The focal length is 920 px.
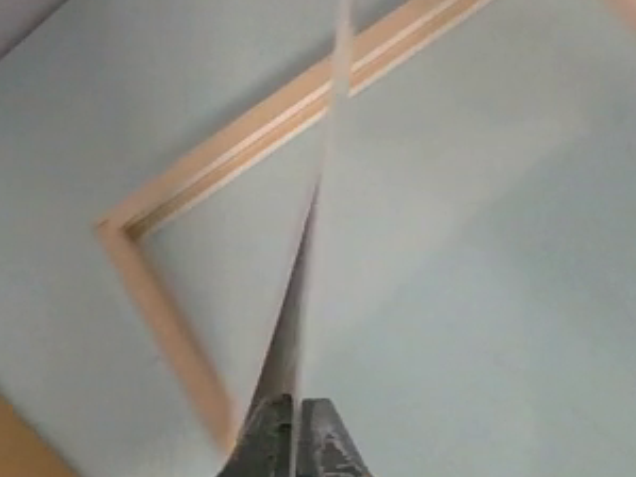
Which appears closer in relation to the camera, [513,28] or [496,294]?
[496,294]

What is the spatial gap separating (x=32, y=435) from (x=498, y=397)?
26.0 centimetres

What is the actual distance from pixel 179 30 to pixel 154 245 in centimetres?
14.8

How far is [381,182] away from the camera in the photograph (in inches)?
20.50

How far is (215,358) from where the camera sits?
50.4cm

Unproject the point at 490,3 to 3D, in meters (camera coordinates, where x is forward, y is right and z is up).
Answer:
(0.549, 0.101, 0.137)

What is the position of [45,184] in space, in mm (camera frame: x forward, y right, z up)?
(575, -171, 33)

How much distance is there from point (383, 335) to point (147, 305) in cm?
13.6

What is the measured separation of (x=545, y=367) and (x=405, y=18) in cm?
22.3

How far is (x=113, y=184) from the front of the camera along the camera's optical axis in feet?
1.848

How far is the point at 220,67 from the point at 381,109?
0.111 m

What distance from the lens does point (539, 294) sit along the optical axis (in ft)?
1.561

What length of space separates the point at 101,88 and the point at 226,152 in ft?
0.355

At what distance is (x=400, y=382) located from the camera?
1.558 ft

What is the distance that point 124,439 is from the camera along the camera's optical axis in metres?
0.499

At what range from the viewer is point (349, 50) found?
1.813 ft

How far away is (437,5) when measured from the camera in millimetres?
548

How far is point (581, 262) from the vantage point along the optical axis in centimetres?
47.7

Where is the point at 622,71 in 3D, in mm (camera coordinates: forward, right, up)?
(513, 168, 91)
